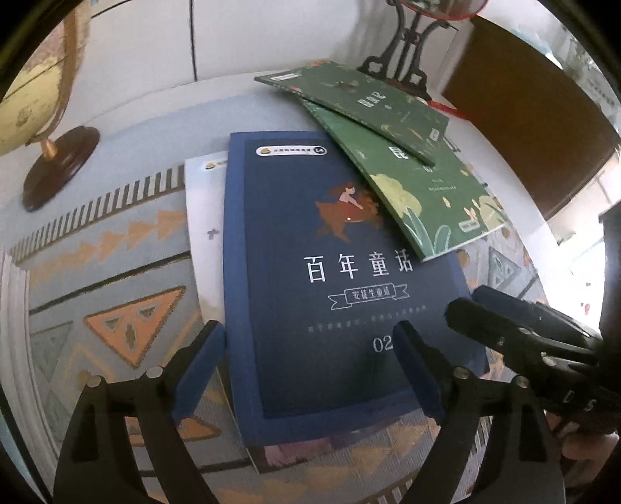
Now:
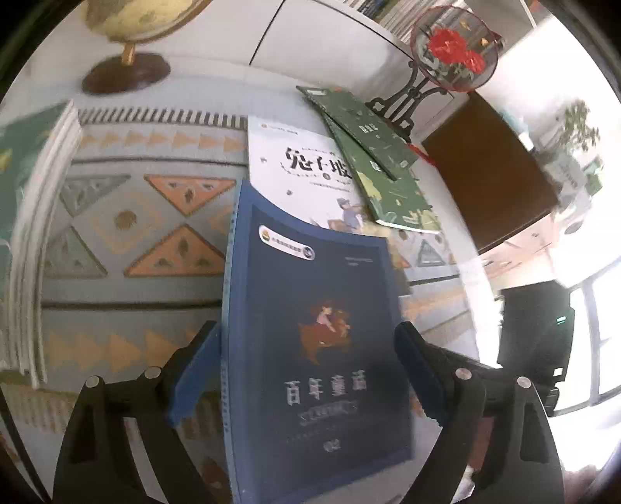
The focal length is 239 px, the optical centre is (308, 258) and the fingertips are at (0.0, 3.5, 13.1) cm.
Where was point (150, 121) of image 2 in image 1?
[78, 227]
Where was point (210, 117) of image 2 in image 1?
[139, 188]
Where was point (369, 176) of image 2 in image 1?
[394, 174]
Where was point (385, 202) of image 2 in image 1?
[429, 214]
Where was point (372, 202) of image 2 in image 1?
[409, 227]
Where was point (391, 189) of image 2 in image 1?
[432, 183]
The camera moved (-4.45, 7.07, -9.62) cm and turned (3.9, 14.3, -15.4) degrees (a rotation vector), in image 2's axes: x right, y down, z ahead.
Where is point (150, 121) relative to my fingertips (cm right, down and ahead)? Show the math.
Match in image 1: (78, 227)
Lens distortion: too large to triangulate
Depth by eye ≈ 18.0 cm
Right of the camera ≈ -16.7 cm
Down from the camera ≈ -14.5 cm
From the fingertips = (right, down, depth) - fingertips = (-16.7, -14.5, 18.0) - (0.0, 3.5, 13.1) = (-16.7, -18.0, 4.9) cm
Between the fingers? no
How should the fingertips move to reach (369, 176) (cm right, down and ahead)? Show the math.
Match in image 1: (394, 174)
Lens distortion: too large to triangulate
Depth by eye ≈ 29.6 cm
Right of the camera ≈ 8.1 cm
Down from the camera ≈ -10.9 cm
From the fingertips = (right, down, depth) - fingertips = (8.1, -10.9, 29.6) - (0.0, 3.5, 13.1) = (8.1, -14.4, 16.5) cm
Between the fingers? no
